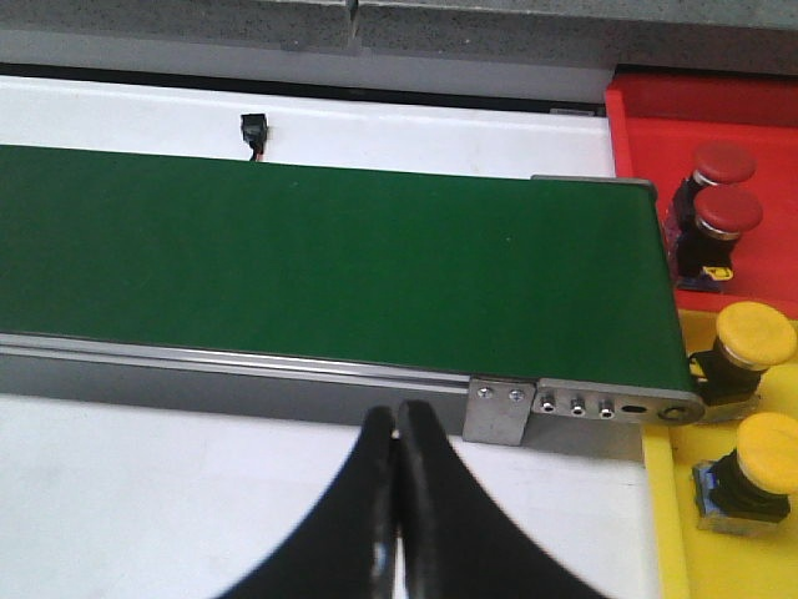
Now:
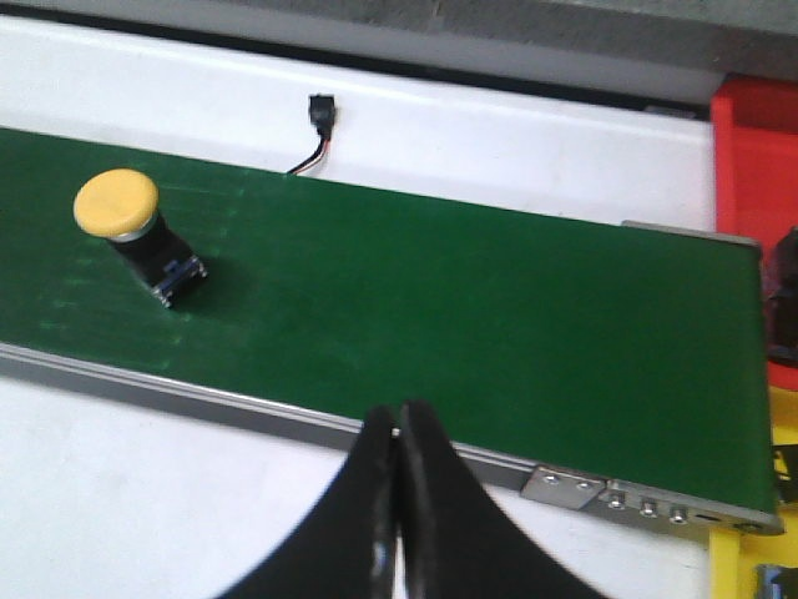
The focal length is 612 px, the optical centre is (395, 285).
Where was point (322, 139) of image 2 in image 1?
[255, 151]
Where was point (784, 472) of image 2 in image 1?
[701, 374]
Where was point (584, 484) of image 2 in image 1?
[515, 392]
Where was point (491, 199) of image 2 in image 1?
hidden
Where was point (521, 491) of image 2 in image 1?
[463, 429]
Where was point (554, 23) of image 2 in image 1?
[457, 31]
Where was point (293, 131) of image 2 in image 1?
[227, 149]
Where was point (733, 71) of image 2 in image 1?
[621, 65]
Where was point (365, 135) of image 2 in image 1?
[297, 145]
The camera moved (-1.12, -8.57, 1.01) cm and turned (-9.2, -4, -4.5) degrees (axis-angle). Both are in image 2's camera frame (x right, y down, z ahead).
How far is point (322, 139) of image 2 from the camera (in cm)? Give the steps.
Same point in image 1: (255, 151)
Lens distortion: small
With the camera's turn undone = (255, 151) rotated by (9.2, 4, 4.5) degrees = (309, 36)
Shift in y = 36 - 139 = -103 px
Pixels from centre = 36 - 285 = -249 px
Depth = (focal length · move down - pixels from centre · move ahead) / shift = (612 · (-8.57) - (-249) · 1.01) / (-103) = (-5244.84 - (-251.49)) / (-103) = -4993.35 / (-103) = 48.5 cm
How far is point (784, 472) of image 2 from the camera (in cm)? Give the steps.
Same point in image 1: (701, 374)
Lens distortion: small
With the camera's turn undone = (701, 374) rotated by (9.2, 4, 4.5) degrees = (747, 303)
Shift in y = 303 - 472 = -169 px
Pixels from centre = 303 - 285 = 18 px
Depth = (focal length · move down - pixels from centre · move ahead) / shift = (612 · (-8.57) - 18 · 1.01) / (-169) = (-5244.84 - 18.18) / (-169) = -5263.02 / (-169) = 31.1 cm
